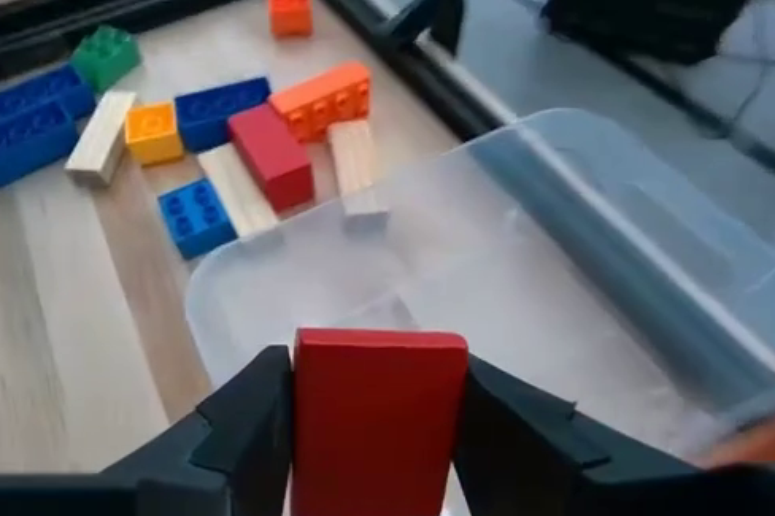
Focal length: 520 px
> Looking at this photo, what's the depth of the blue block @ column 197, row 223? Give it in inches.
Roughly 11.3 inches.
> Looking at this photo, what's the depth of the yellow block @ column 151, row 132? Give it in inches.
Roughly 12.8 inches.
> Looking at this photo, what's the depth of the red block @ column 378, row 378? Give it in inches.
Roughly 3.4 inches.
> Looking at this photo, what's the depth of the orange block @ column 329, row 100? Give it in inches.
Roughly 12.8 inches.
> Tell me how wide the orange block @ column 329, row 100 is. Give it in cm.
About 3.0 centimeters.
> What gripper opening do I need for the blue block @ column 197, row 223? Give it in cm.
Roughly 3.1 centimeters.
